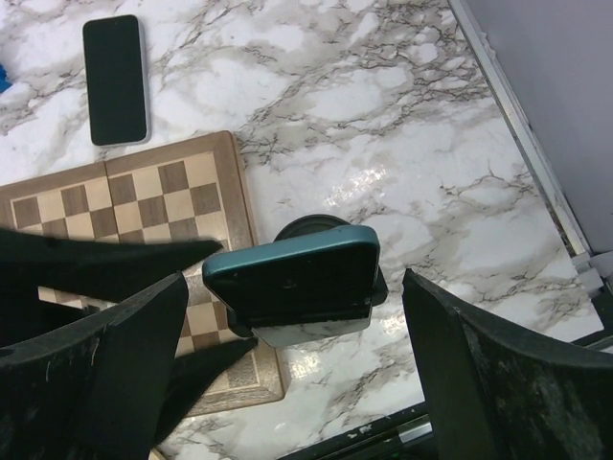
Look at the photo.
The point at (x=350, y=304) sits 18 centimetres from the camera.
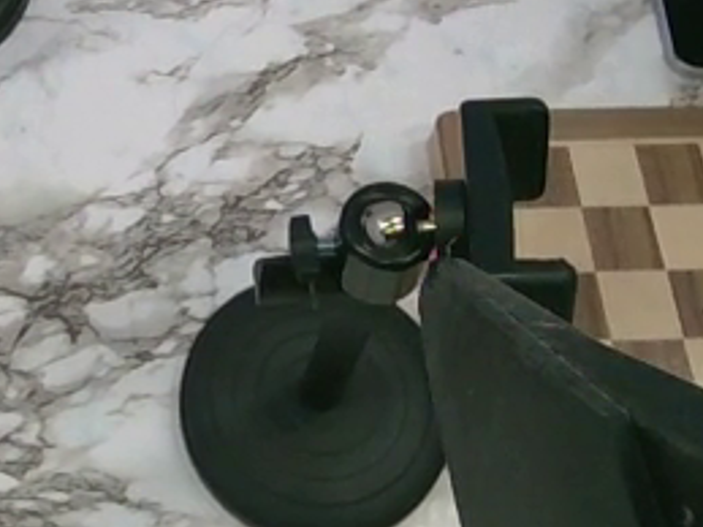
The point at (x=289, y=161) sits 50 centimetres from the camera.
